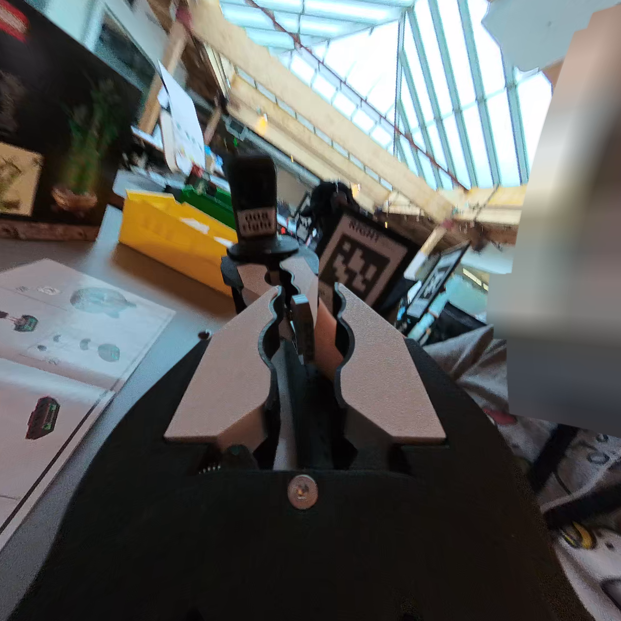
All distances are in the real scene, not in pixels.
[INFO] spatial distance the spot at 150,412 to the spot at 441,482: 72mm
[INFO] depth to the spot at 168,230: 511mm
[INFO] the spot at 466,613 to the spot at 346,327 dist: 73mm
